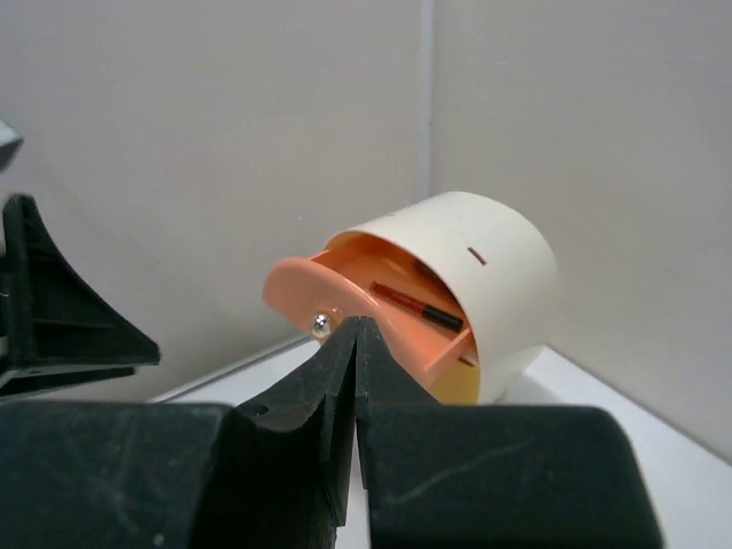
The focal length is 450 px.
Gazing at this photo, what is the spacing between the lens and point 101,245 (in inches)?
19.47

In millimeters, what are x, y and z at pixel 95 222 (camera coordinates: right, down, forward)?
(-304, -53, 482)

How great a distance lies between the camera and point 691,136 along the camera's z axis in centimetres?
43.1

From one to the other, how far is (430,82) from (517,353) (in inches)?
17.43

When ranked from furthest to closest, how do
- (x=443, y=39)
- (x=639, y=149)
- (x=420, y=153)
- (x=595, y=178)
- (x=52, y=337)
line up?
(x=420, y=153), (x=443, y=39), (x=595, y=178), (x=639, y=149), (x=52, y=337)

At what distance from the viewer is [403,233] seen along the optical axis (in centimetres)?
43.3

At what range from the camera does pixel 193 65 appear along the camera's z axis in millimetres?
477

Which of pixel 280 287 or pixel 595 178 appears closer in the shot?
pixel 280 287

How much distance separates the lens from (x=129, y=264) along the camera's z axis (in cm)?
52.3

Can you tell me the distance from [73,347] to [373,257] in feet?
0.934

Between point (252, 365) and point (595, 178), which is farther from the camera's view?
point (252, 365)

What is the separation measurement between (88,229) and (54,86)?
14.4cm

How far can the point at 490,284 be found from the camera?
0.411 m

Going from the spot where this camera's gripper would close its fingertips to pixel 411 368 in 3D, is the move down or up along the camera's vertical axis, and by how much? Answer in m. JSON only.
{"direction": "down", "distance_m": 0.059}

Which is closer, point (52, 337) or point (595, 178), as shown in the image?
point (52, 337)

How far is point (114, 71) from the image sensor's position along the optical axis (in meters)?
0.436

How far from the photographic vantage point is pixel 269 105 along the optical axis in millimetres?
546

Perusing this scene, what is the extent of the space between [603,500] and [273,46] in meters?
0.579

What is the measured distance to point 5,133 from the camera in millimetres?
271

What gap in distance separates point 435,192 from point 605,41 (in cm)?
34.9

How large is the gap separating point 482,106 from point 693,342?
0.394m

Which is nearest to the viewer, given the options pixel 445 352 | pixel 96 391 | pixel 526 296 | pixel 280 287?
pixel 445 352

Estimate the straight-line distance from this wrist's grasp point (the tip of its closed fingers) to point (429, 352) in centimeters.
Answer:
24.0

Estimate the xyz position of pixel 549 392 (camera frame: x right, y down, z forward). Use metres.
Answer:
(0.232, 0.163, 0.598)

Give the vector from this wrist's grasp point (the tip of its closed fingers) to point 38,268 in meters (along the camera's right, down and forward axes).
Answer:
(-0.179, -0.021, 0.094)

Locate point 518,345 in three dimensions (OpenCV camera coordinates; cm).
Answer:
(14.4, 7.6, 45.4)

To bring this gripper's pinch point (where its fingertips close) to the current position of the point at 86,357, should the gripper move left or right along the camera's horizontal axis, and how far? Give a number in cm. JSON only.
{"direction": "left", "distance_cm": 15.4}
